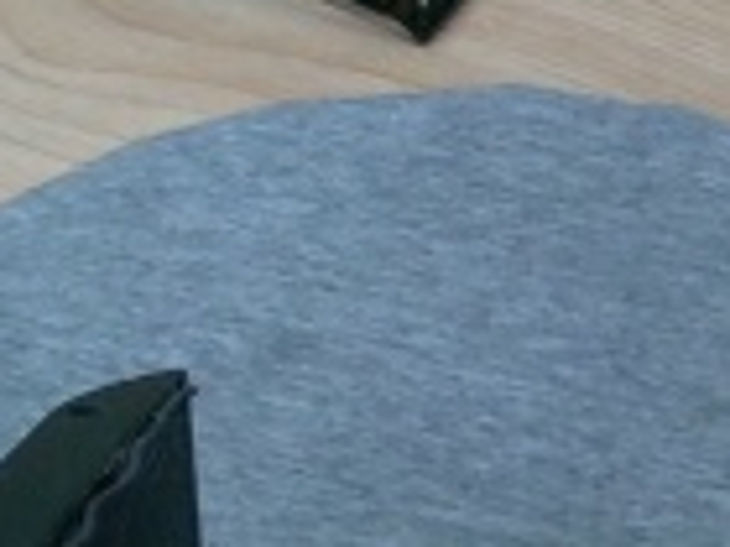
### Tell me how far into the scene the grey beanie at <550, 424> sits, measured from the camera.
(a) 31.4 inches
(b) 10.5 inches
(c) 18.1 inches
(d) 6.1 inches
(d) 6.1 inches

### Give me the range from the camera to the surface at <602, 299>.
(a) 6.4 inches
(b) 11.7 inches
(a) 6.4 inches

### Roughly how far is the surface at <91, 179> from the grey beanie at <550, 424> in the actual scene?
(a) 4.8 inches
(b) 7.2 inches
(c) 10.8 inches
(d) 3.2 inches
(d) 3.2 inches

